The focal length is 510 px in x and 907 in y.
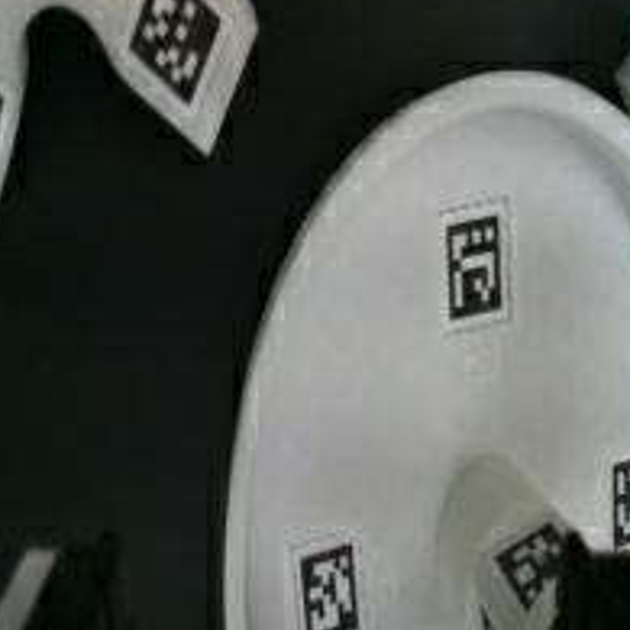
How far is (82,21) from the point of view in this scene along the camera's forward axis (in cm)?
16.8

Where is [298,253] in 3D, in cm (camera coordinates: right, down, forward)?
(-0.5, -1.2, 17.1)

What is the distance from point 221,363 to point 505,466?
109mm

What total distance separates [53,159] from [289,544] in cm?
11.1

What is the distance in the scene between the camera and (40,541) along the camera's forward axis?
18.3 cm

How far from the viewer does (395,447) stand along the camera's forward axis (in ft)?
0.628

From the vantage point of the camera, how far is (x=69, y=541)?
0.184m

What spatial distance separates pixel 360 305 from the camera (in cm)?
18.4

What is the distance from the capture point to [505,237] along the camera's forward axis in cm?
18.9

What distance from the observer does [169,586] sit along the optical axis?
19.0 centimetres

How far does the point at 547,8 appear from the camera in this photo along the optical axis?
18.7 centimetres

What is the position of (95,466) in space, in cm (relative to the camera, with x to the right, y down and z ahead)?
(-7.8, 3.0, 18.3)

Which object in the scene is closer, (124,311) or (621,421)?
(124,311)

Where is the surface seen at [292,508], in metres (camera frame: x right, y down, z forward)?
(-0.008, 0.040, 0.189)

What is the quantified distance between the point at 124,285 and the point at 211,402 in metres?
0.038

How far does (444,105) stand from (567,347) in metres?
0.076

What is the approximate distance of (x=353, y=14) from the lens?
17.8 centimetres

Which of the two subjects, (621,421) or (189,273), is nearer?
(189,273)
